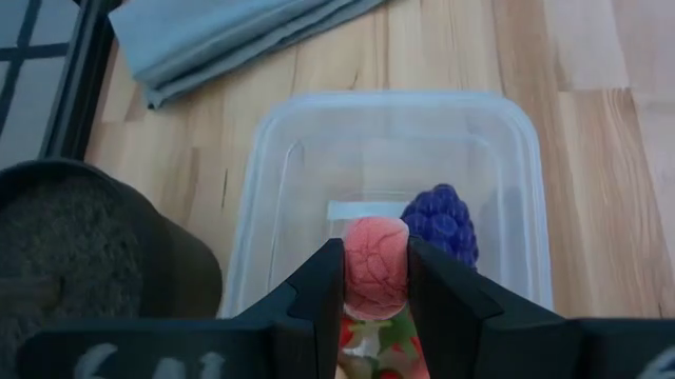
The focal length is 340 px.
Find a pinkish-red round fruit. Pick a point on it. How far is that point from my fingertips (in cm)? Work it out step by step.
Where the fingertips would meet: pixel (372, 252), depth ~ 11.0 cm
Pinkish-red round fruit: pixel (377, 258), depth ~ 9.8 cm
Forward = object depth - fingertip depth = 9.8 - 11.0 = -1.2 cm
Right of the fingertips ~ 0.0 cm
Down from the fingertips ~ 0.0 cm
Straight-line distance = sqrt(forward**2 + right**2 + down**2) = sqrt((-1.2)**2 + 0.0**2 + 0.0**2) = 1.2 cm
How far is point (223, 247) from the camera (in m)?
0.237
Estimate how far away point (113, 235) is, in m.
0.159
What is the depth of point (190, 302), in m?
0.181
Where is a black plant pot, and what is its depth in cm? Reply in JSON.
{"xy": [84, 242], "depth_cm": 16.1}
